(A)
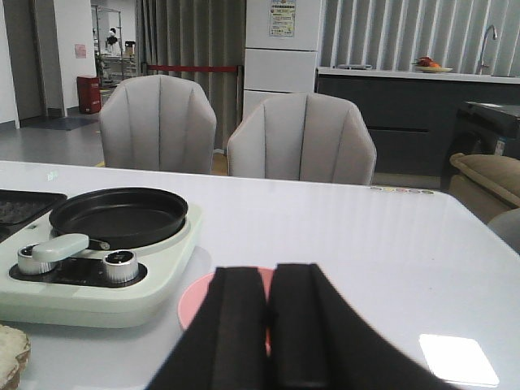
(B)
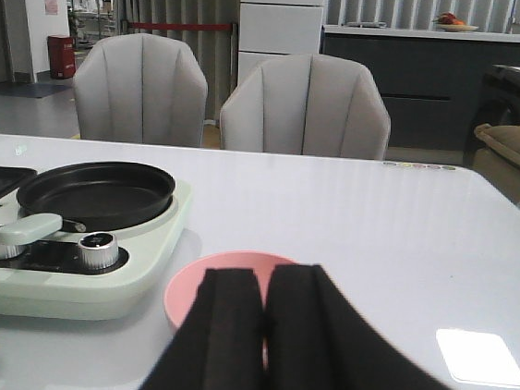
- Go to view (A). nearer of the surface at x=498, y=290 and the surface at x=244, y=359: The surface at x=244, y=359.
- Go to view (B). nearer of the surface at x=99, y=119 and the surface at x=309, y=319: The surface at x=309, y=319.
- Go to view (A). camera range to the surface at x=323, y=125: 132 centimeters.
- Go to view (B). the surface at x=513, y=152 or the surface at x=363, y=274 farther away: The surface at x=513, y=152.
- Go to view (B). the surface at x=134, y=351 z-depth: 38 centimeters.
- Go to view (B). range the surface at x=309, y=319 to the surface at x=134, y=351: 33 centimeters.
